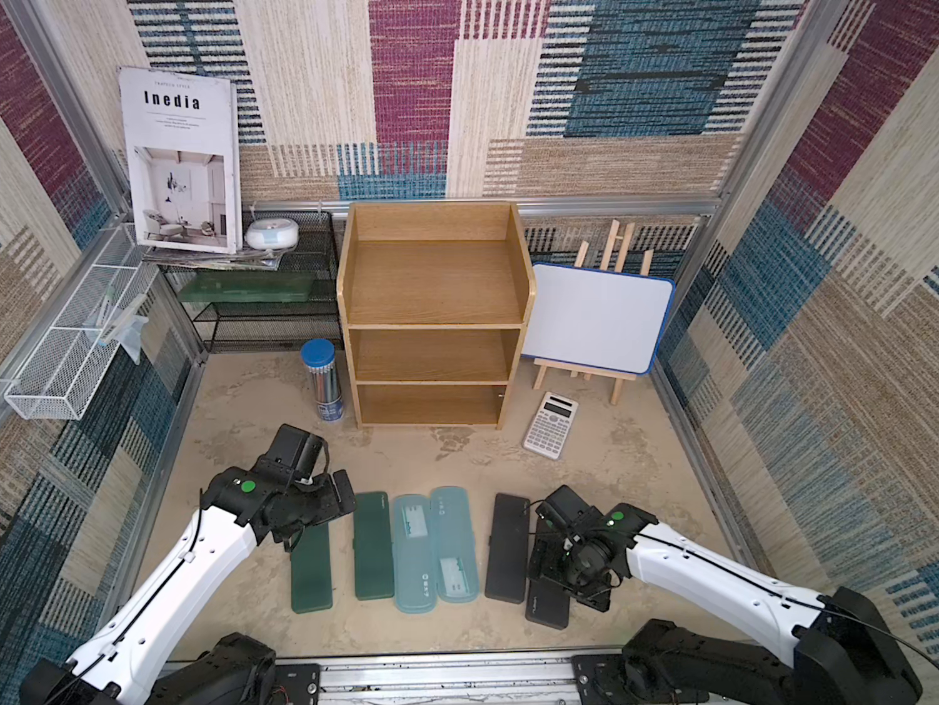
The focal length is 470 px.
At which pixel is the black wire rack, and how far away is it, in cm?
(299, 303), 95.9 cm
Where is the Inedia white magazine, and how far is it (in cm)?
(185, 156), 79.5 cm
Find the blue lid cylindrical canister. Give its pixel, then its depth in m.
(318, 355), 0.938 m
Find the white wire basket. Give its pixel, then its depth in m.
(53, 383), 0.708 m
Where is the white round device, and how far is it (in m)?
(266, 234), 0.875 m
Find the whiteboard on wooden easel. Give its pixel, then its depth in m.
(608, 321), 1.011 m
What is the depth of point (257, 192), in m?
0.95
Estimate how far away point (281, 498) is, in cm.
54.4
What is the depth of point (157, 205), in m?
0.82
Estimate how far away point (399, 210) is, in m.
0.93
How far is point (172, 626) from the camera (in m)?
0.43
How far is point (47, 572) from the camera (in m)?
0.75
